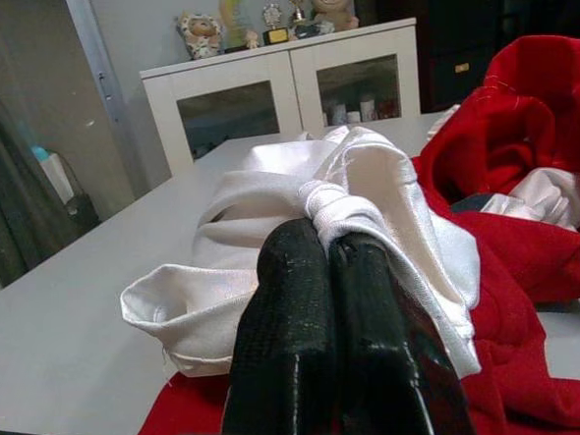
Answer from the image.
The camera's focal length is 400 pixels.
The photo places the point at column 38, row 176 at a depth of 114.4 cm.
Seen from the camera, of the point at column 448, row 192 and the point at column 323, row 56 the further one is the point at column 323, row 56.
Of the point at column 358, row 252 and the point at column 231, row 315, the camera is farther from the point at column 231, row 315.
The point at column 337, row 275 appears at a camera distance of 7.2 cm.
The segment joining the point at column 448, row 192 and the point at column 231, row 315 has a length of 22.7 cm.
